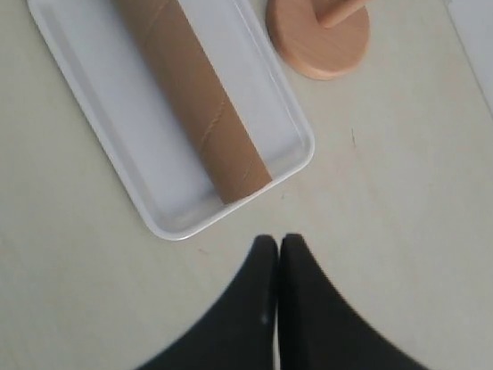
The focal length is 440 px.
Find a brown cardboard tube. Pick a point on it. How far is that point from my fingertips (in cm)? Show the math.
Where the fingertips would meet: pixel (282, 267), depth ≈ 12.0 cm
Brown cardboard tube: pixel (182, 78), depth ≈ 37.0 cm
Forward = object depth - fingertip depth = 37.0 - 12.0 = 25.0 cm
Right of the fingertips ≈ -8.5 cm
Down from the fingertips ≈ -9.3 cm
Distance = sqrt(forward^2 + right^2 + down^2) = sqrt(25.0^2 + (-8.5)^2 + (-9.3)^2) = 28.0 cm
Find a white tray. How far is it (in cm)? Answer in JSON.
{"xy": [115, 123], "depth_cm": 39.4}
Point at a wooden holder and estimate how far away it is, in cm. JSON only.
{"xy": [319, 32], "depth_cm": 48.8}
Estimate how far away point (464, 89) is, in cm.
61.4
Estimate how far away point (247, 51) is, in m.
0.464
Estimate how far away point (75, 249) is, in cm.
36.5
